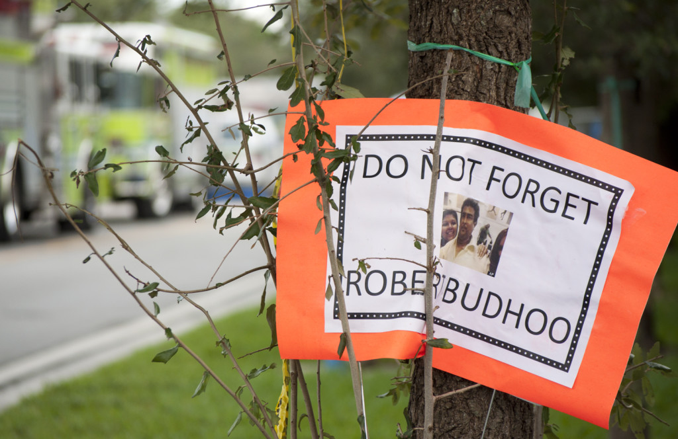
Report the point-to-point distance between the green leaf @ column 272, row 325 and the green ribbon tied around tree @ column 518, row 66. Round it.
36 centimeters
Give an estimate of the overall length of the green leaf @ column 272, row 325. Round it.
4 centimeters
